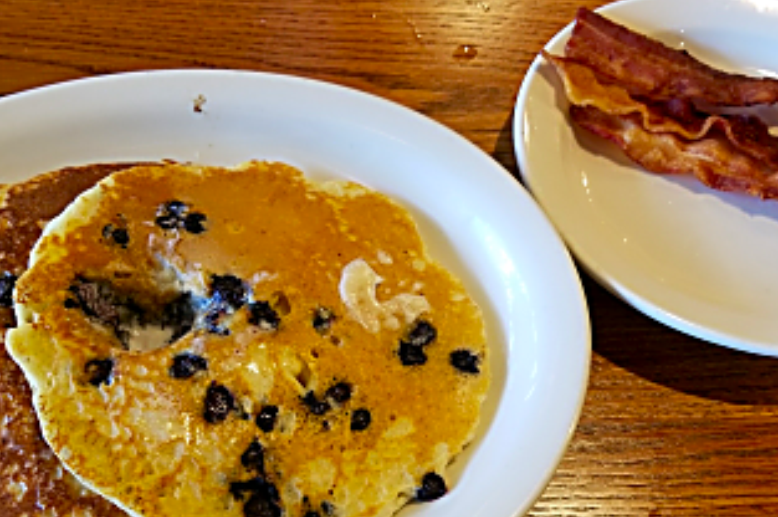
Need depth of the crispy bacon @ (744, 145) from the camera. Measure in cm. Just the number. 38.2
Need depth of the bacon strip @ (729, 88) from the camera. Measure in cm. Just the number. 38.9
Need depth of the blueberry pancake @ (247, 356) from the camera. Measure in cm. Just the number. 30.8
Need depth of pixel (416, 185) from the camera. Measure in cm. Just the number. 36.0
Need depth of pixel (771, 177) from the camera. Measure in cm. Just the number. 37.4
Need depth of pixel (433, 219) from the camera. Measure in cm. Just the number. 35.7
